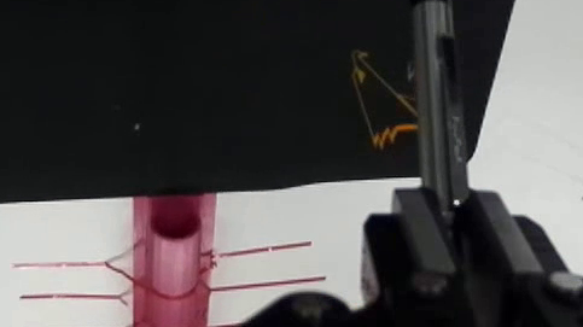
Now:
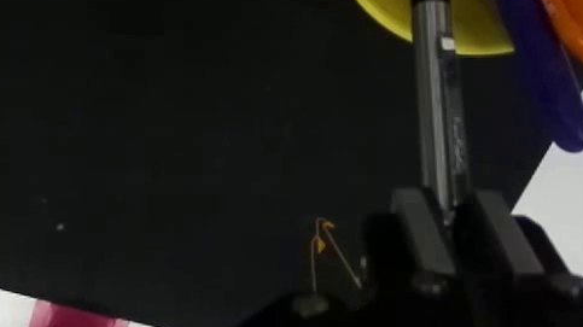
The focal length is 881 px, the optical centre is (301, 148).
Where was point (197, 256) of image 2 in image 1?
[259, 118]
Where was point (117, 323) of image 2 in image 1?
[207, 198]
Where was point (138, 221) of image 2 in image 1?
[200, 102]
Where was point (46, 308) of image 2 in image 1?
[143, 202]
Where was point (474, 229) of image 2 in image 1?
on the gripper
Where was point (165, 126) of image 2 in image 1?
[202, 9]
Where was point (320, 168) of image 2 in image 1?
[344, 6]
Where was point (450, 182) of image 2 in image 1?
on the gripper
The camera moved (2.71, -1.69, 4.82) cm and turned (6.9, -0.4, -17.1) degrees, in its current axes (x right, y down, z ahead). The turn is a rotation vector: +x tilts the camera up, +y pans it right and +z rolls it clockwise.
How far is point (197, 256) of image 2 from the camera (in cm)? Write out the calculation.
In image 1: (259, 118)
Lens distortion: small
With the camera's turn undone = (259, 118) rotated by (-6.9, 0.4, 17.1) degrees = (260, 213)
Parallax in x = 260 - 197 = 63 px
Pixels from centre = 260 - 301 = -41 px
Depth = (focal length · move right - pixels from centre · move ahead) / parallax = (881 · 2.71 - (-41) · 4.82) / 63 = (2387.51 - (-197.62)) / 63 = 2585.13 / 63 = 41.0 cm
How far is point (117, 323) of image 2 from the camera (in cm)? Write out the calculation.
In image 1: (207, 198)
Lens distortion: small
With the camera's turn undone = (207, 198) rotated by (-6.9, 0.4, 17.1) degrees = (186, 275)
Parallax in x = 186 - 117 = 69 px
Pixels from centre = 186 - 301 = -115 px
Depth = (focal length · move right - pixels from centre · move ahead) / parallax = (881 · 2.71 - (-115) · 4.82) / 69 = (2387.51 - (-554.3)) / 69 = 2941.81 / 69 = 42.6 cm
